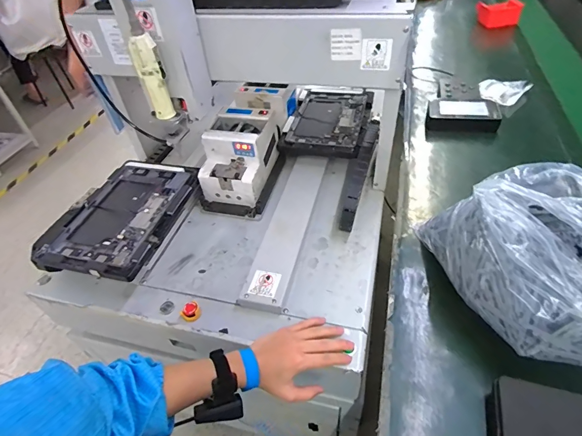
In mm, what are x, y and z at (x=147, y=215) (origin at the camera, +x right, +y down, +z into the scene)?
(-271, -4, 665)

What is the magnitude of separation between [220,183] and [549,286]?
57.1 centimetres

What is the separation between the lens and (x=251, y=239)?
2.414ft

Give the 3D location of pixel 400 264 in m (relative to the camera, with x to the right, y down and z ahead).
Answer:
(0.189, 0.081, 0.610)

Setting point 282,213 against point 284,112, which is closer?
point 282,213

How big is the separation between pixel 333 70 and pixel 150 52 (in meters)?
0.309

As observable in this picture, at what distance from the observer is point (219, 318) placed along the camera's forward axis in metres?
0.603

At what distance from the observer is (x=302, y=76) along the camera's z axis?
66.3cm

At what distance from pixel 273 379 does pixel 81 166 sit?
194.1 centimetres

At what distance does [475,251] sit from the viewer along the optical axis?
1.507 ft

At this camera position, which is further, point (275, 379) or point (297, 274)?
point (297, 274)

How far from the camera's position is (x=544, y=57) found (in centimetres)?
113.5

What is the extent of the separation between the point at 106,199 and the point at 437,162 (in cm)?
74.8

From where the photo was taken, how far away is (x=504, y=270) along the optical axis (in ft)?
1.478

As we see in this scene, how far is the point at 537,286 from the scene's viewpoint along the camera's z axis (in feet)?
1.419

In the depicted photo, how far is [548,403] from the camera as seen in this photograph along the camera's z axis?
0.407m

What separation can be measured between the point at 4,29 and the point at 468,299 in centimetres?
266.6

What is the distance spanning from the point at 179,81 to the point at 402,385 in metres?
0.608

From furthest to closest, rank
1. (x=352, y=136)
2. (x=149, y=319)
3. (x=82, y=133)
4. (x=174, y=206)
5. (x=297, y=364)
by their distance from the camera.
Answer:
(x=82, y=133)
(x=352, y=136)
(x=174, y=206)
(x=149, y=319)
(x=297, y=364)

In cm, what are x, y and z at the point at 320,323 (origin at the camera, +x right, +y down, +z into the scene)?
(4.8, 17.3, 57.6)

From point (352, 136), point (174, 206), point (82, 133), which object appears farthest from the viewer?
point (82, 133)

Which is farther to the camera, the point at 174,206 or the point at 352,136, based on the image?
the point at 352,136

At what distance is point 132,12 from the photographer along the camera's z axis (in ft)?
1.770
